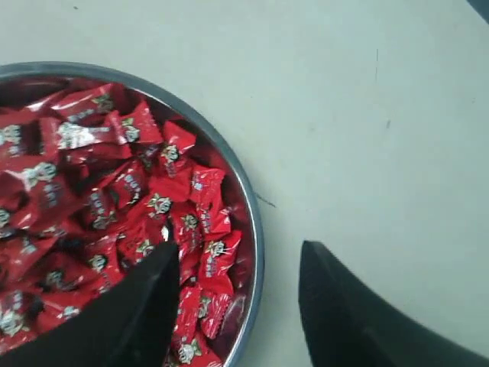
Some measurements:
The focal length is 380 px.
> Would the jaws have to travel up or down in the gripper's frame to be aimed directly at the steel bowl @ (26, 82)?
It's up in the gripper's frame.
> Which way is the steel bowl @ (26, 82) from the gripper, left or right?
I'm going with left.
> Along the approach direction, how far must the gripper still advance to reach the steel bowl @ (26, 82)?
Approx. 4.5 inches.
